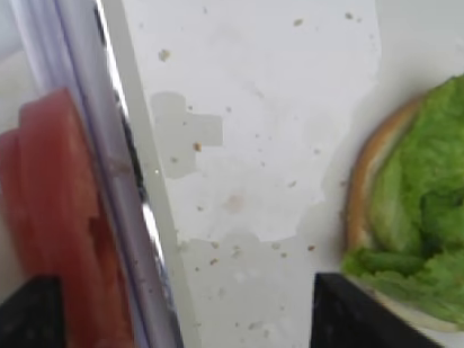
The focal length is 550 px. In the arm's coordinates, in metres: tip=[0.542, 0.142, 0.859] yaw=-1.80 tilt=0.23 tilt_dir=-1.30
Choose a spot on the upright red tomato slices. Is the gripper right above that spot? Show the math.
Upright red tomato slices: pixel (65, 270)
Going straight down, the gripper lands at: (140, 210)
Offset right in the picture: about -0.026 m
Offset up in the picture: about 0.007 m (measured in the arm's xy plane; from this camera angle, the point appears below the landing spot)
Picture right, in the arm's axes = (cos(yaw), sin(yaw)) = (cos(-1.80), sin(-1.80)) = (-0.227, -0.974)
Picture up, in the arm's axes = (-sin(yaw), cos(yaw)) = (0.974, -0.227)
Move = offset right * picture right + offset up * picture up = -0.026 * (-0.227, -0.974) + 0.007 * (0.974, -0.227) = (0.013, 0.024) m
Goal = tip + move = (0.542, 0.142) + (0.013, 0.024) = (0.555, 0.166) m
Length of the move = sqrt(0.013^2 + 0.024^2) = 0.027 m
Lined up (within 0.02 m)? 0.027 >= 0.02, so no
